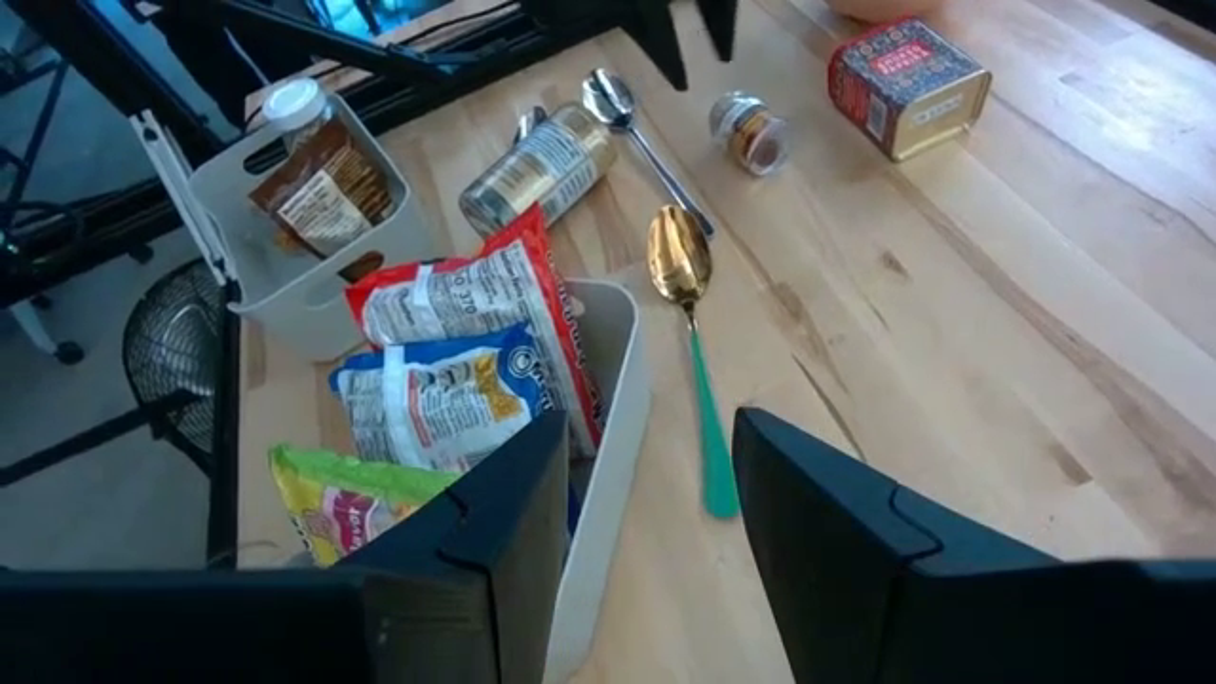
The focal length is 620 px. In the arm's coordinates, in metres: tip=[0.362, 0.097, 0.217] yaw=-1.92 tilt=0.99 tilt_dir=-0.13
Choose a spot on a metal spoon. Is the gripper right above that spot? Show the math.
Metal spoon: at (677, 247)
Where the gripper would land: (779, 637)
Offset right in the picture ~ -0.028 m
Offset up in the picture ~ 0.223 m
Picture right, in the arm's axes = (cos(yaw), sin(yaw)) = (cos(-1.92), sin(-1.92)) = (-0.342, -0.940)
Picture up, in the arm's axes = (-sin(yaw), cos(yaw)) = (0.940, -0.342)
Move = offset right * picture right + offset up * picture up = -0.028 * (-0.342, -0.940) + 0.223 * (0.940, -0.342) = (0.219, -0.050) m
Goal = tip + move = (0.362, 0.097) + (0.219, -0.050) = (0.581, 0.047) m
Distance to move = sqrt(0.219**2 + (-0.050)**2) = 0.225 m
Lined up (within 0.02 m)? 0.225 >= 0.02, so no
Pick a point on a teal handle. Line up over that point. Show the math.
Teal handle: at (715, 455)
Where the gripper would land: (779, 637)
Offset right in the picture ~ -0.021 m
Offset up in the picture ~ 0.092 m
Picture right, in the arm's axes = (cos(yaw), sin(yaw)) = (cos(-1.92), sin(-1.92)) = (-0.342, -0.940)
Picture up, in the arm's axes = (-sin(yaw), cos(yaw)) = (0.940, -0.342)
Move = offset right * picture right + offset up * picture up = -0.021 * (-0.342, -0.940) + 0.092 * (0.940, -0.342) = (0.094, -0.012) m
Goal = tip + move = (0.362, 0.097) + (0.094, -0.012) = (0.456, 0.085) m
Distance to move = sqrt(0.094**2 + (-0.012)**2) = 0.095 m
Lined up before the move (within 0.02 m)? 0.095 >= 0.02, so no
